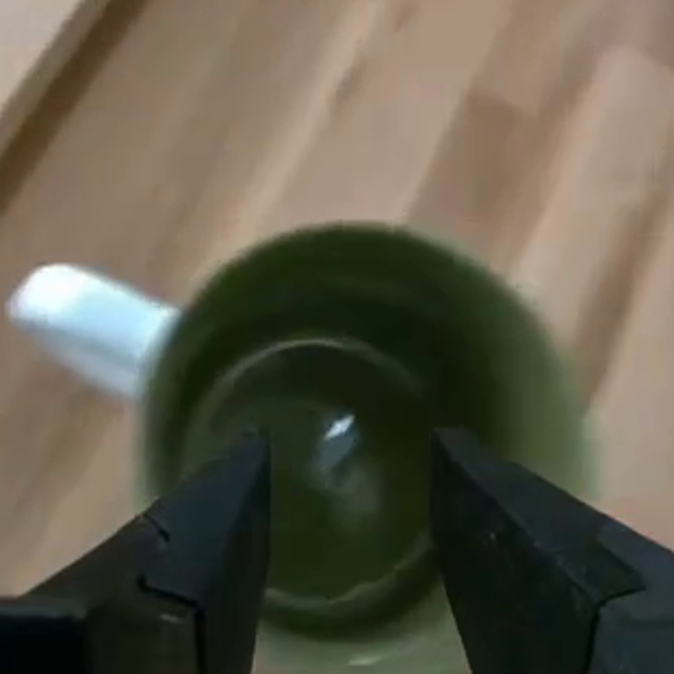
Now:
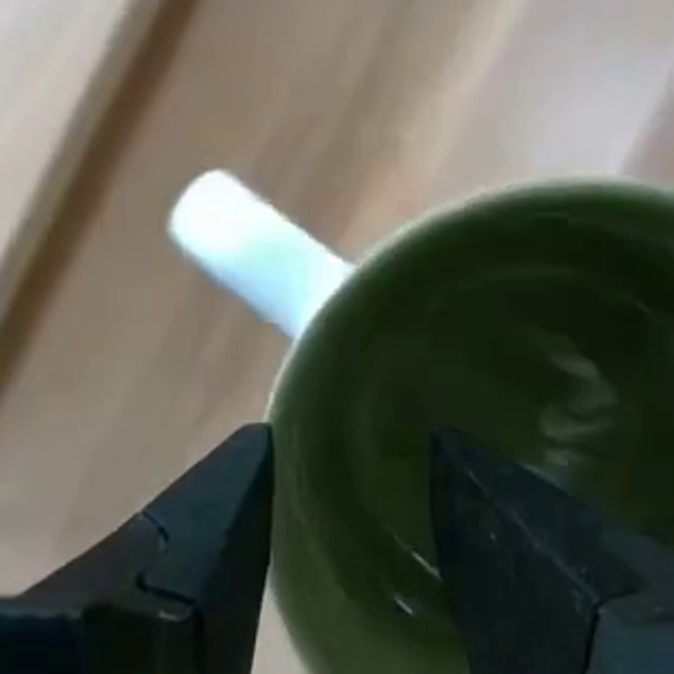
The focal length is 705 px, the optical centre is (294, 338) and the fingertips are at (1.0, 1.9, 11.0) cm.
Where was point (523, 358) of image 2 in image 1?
[304, 420]
